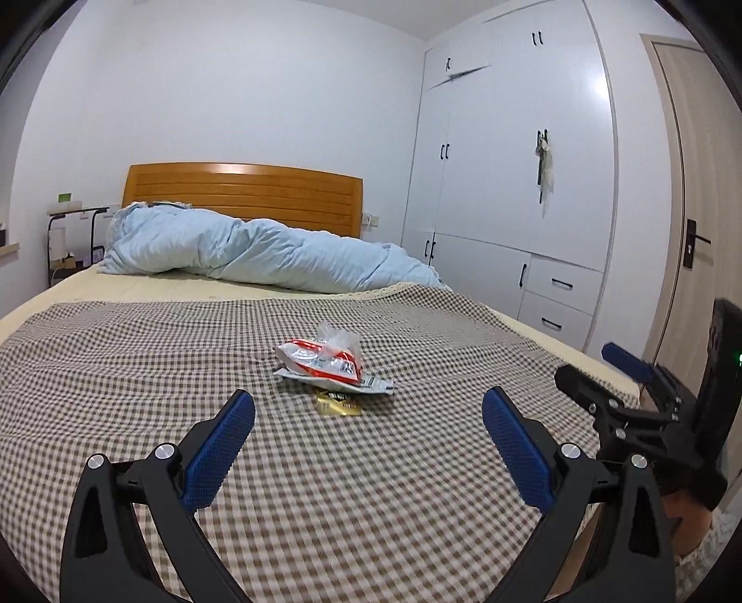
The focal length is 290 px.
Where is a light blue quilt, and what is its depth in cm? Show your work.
Pixel: (260, 251)
Edge pixels: (273, 286), (279, 222)
Size in pixels = √((279 - 273)² + (286 - 222)²) = 64 px
Physical size ≈ 21.5 cm
Depth = focal length · physical size / size in pixels = 290 · 21.5 / 64 = 97.4 cm
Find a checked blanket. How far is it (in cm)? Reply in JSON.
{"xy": [139, 371], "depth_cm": 34.1}
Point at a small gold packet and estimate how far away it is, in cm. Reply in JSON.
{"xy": [337, 405], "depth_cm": 36.5}
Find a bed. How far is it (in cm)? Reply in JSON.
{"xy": [547, 339], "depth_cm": 79.1}
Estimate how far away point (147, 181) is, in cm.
133.6
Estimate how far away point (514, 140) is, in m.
1.270
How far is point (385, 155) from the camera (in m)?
2.097
